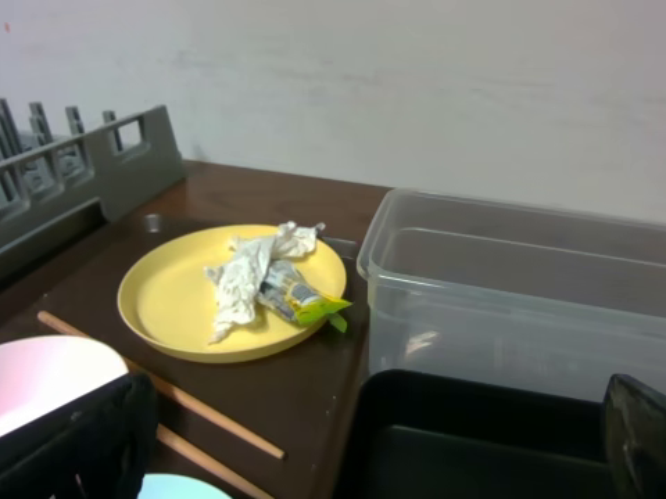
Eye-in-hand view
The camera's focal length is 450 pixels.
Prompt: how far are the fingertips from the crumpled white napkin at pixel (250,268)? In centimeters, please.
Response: 29.6 cm.

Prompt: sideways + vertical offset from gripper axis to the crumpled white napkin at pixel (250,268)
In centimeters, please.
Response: Left by 10.3 cm; down by 9.9 cm.

